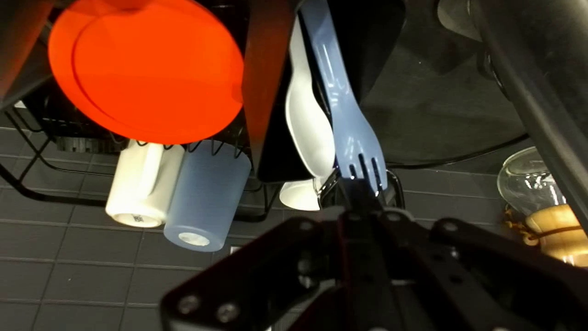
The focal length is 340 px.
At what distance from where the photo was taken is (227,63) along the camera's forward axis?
0.299m

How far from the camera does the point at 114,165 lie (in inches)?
18.96

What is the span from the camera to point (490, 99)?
16.87 inches

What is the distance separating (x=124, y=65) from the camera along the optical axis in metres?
0.284

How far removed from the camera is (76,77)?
0.282 meters

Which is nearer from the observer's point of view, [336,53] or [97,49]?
[336,53]

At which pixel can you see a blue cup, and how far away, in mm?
[209, 198], 390 mm

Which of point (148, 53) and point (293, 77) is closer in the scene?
point (293, 77)

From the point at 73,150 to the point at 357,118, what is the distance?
1.065 feet

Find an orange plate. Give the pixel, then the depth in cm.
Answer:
(156, 69), 29.0 cm

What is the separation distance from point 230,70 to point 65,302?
1.143ft

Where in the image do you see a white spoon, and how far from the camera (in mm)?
[308,124], 198 mm

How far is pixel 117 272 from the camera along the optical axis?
0.429 metres

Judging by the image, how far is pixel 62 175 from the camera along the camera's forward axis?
47.0cm

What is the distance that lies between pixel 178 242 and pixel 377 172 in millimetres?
289

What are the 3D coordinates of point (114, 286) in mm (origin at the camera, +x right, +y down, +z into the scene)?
(-225, 151, 421)

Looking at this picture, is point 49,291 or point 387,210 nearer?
point 387,210

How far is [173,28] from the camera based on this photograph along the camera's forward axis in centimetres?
26.9

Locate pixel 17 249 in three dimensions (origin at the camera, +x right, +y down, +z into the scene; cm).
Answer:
(-34.8, 10.6, 42.5)

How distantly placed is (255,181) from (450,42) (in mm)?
299

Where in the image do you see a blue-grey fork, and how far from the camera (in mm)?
[353,124], 192 mm

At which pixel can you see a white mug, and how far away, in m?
(143, 189), 0.377 m
